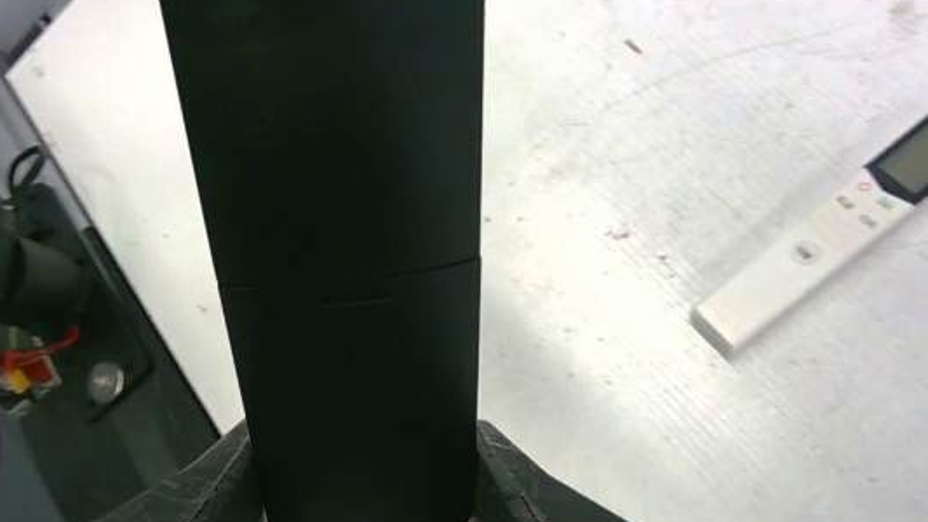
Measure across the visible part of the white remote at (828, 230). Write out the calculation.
True span ~ 2.8 cm
Edge pixels: (813, 211), (852, 258)
Apparent span = sqrt((852 - 813)**2 + (258 - 211)**2) = 61 px
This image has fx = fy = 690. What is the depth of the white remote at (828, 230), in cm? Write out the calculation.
Distance from the camera = focal length * true span / apparent span = 690 * 2.8 / 61 = 31.7 cm
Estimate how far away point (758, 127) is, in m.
0.359
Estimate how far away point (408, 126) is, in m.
0.092
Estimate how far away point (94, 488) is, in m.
0.479
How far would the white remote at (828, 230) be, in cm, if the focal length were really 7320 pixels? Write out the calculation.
Distance from the camera = focal length * true span / apparent span = 7320 * 2.8 / 61 = 336.0 cm
